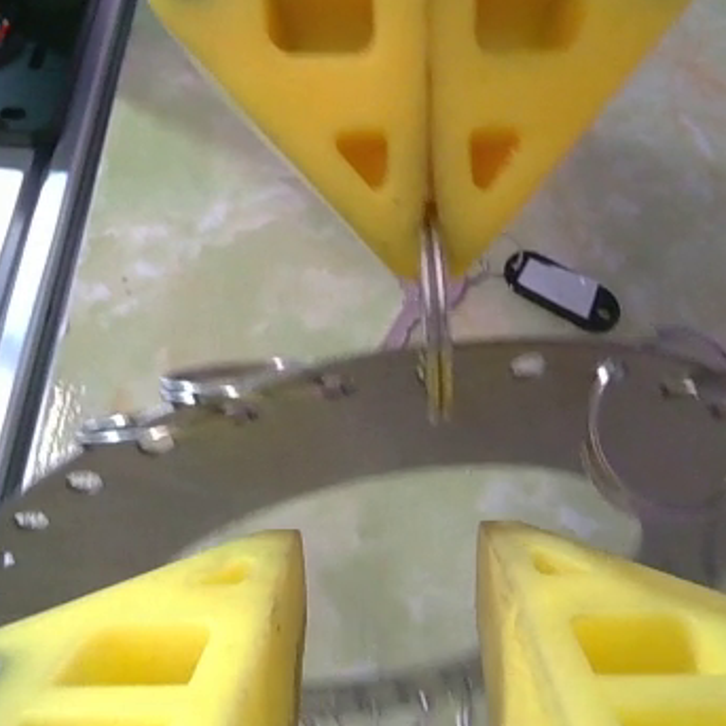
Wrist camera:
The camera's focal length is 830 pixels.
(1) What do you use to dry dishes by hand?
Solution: a dish towel
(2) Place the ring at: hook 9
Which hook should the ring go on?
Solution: hook 9
(3) Relative to the gripper, how far over to the left or right is the point located at x=561, y=288? Tell me briefly.
Solution: It comes to 0.071 meters right.
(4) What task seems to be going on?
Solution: handling key rings
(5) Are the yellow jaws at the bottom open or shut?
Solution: open
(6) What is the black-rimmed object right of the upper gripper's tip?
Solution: a key tag
(7) Is the point located at x=561, y=288 still farther away than 0.4 meters along the line the tool tip is pointing?
Solution: no
